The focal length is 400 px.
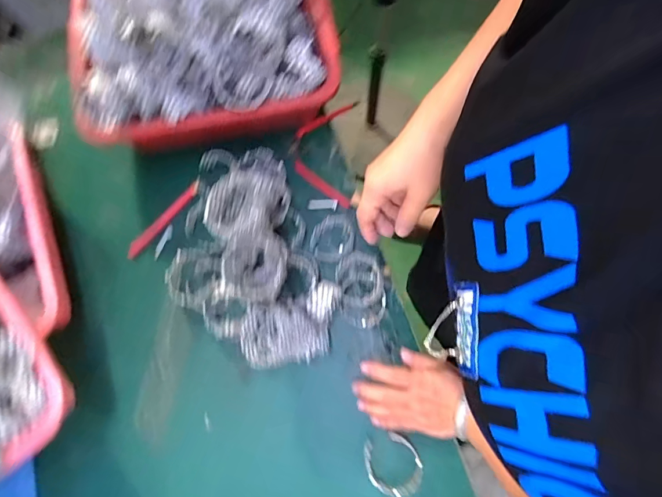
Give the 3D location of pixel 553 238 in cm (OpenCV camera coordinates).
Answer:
(10.2, -0.5, 18.1)

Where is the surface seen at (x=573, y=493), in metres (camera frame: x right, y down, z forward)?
(0.105, 0.107, 0.172)

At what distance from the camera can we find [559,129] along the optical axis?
17.6cm

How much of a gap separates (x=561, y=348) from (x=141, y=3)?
494mm

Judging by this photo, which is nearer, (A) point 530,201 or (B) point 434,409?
(A) point 530,201

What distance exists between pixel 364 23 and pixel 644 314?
140.2 cm

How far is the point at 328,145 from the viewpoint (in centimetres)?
58.0

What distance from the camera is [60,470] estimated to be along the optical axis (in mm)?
472

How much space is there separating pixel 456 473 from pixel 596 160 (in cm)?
44.3

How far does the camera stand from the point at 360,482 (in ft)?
1.687

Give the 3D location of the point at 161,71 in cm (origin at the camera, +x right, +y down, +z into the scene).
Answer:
(-19.6, -20.5, 46.1)

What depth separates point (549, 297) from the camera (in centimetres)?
18.0

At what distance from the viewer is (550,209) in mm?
182

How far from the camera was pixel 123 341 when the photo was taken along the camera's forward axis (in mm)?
558

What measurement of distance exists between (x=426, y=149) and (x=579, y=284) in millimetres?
198

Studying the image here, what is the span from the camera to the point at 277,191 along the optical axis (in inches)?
19.80

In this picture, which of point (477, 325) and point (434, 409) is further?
point (434, 409)

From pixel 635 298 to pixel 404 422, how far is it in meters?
0.368

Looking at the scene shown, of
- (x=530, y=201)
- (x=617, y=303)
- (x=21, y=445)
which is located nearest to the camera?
(x=617, y=303)

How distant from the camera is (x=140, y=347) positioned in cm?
56.4

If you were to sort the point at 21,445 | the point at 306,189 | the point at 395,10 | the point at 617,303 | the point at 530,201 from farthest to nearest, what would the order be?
the point at 395,10, the point at 306,189, the point at 21,445, the point at 530,201, the point at 617,303

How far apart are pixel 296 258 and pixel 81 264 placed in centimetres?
32.3

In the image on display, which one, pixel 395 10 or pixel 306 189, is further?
pixel 395 10
